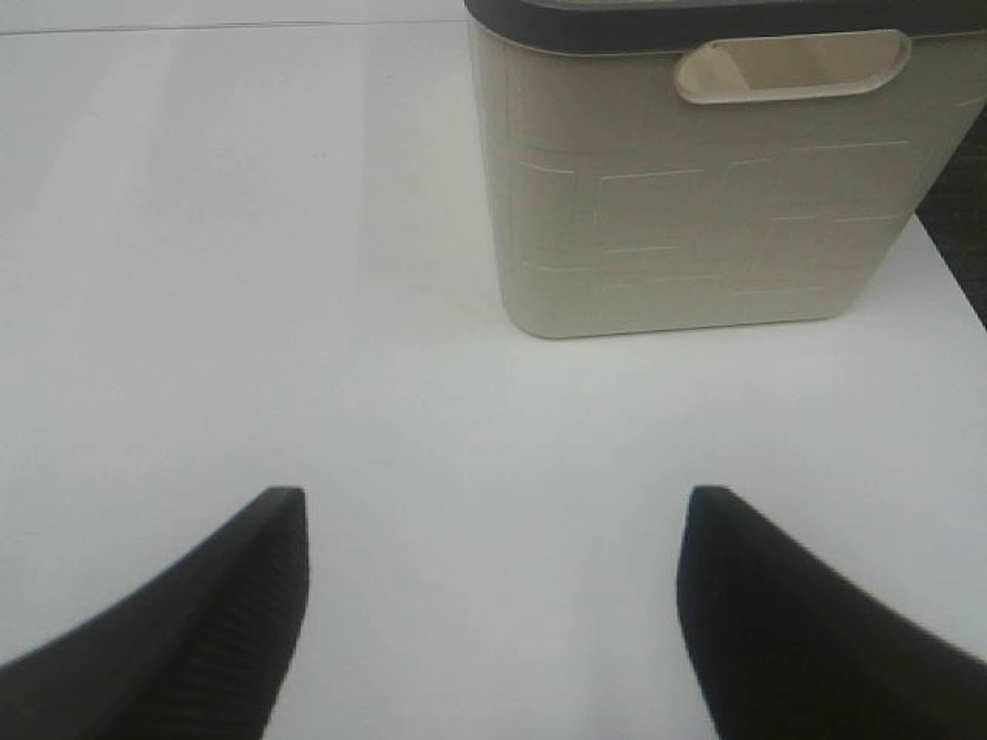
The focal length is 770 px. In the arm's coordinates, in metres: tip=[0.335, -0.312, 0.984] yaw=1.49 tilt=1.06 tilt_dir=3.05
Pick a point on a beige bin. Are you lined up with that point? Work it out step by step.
Beige bin: pixel (693, 199)
Going straight down, the gripper lands: below the image
Error right in the image ≈ 0.100 m
Error up in the image ≈ 0.228 m
Image right, in the arm's axes = (cos(yaw), sin(yaw)) = (cos(1.49), sin(1.49)) = (0.081, 0.997)
Image up, in the arm's axes = (-sin(yaw), cos(yaw)) = (-0.997, 0.081)
Move = error right × image right + error up × image up = 0.100 × (0.081, 0.997) + 0.228 × (-0.997, 0.081) = (-0.219, 0.118) m
New position = tip + move = (0.335, -0.312) + (-0.219, 0.118) = (0.116, -0.194) m
Distance to move = √((-0.219)² + 0.118²) = 0.249 m
Lined up (within 0.02 m)? 0.249 ≥ 0.02, so no
